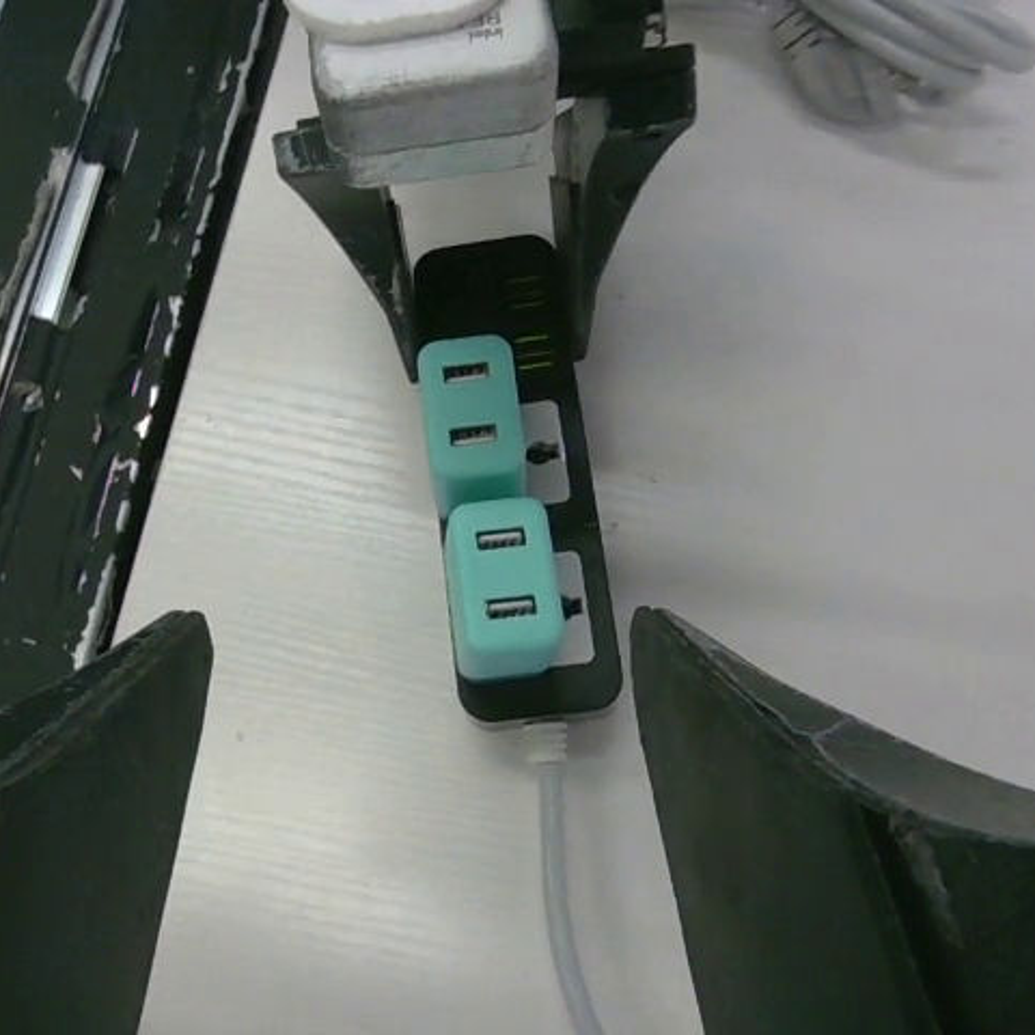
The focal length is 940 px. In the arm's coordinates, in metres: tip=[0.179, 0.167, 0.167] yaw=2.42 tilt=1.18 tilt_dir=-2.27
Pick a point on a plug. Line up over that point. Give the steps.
Plug: at (507, 613)
Where the gripper would land: (455, 713)
Error right in the picture ≈ 0.017 m
Error up in the picture ≈ 0.017 m
Picture right, in the arm's axes = (cos(yaw), sin(yaw)) = (cos(2.42), sin(2.42)) = (-0.751, 0.661)
Picture up, in the arm's axes = (-sin(yaw), cos(yaw)) = (-0.661, -0.751)
Move = error right · picture right + error up · picture up = 0.017 · (-0.751, 0.661) + 0.017 · (-0.661, -0.751) = (-0.024, -0.002) m
New position = tip + move = (0.179, 0.167) + (-0.024, -0.002) = (0.155, 0.165) m
Distance to move = √((-0.024)² + (-0.002)²) = 0.024 m
Lined up already (within 0.02 m)? 0.024 ≥ 0.02, so no
